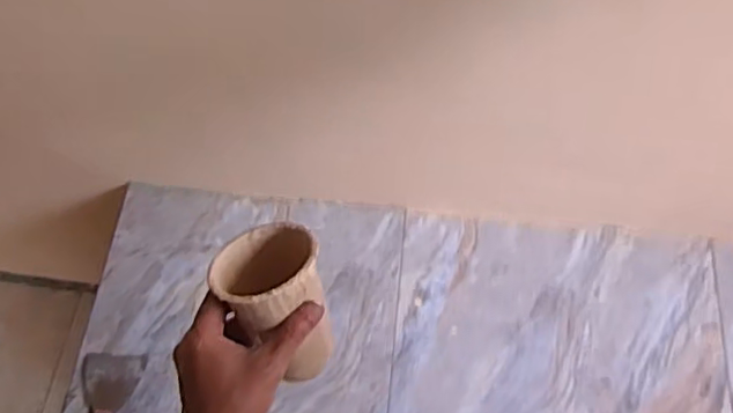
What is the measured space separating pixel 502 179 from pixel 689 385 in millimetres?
415

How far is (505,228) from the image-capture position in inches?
47.56

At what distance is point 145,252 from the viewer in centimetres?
121.6

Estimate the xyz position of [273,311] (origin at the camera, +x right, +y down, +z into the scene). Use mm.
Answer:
(-71, 80, 544)

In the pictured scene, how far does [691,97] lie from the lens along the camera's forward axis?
1.171m

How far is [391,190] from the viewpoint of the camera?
4.129ft

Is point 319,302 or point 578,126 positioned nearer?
point 319,302

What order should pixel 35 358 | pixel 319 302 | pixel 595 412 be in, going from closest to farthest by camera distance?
1. pixel 319 302
2. pixel 595 412
3. pixel 35 358

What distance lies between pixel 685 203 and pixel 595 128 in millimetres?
193

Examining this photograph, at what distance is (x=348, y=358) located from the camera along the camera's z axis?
112.2 centimetres

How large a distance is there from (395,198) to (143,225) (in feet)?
1.452

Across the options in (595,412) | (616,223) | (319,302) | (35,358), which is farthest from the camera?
(35,358)

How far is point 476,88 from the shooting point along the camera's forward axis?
1185mm

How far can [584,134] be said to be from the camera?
3.870 ft

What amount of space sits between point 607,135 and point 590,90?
0.080 m

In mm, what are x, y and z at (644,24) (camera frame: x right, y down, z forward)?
(434, -285, 1125)

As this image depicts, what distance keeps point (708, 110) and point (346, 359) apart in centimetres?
70.4

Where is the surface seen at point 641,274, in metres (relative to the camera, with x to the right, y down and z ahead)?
(0.442, 0.109, 1.180)

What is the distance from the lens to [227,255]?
22.91 inches

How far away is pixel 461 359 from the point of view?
1122 millimetres

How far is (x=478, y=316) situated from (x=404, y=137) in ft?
1.070

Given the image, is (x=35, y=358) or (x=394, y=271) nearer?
(x=394, y=271)
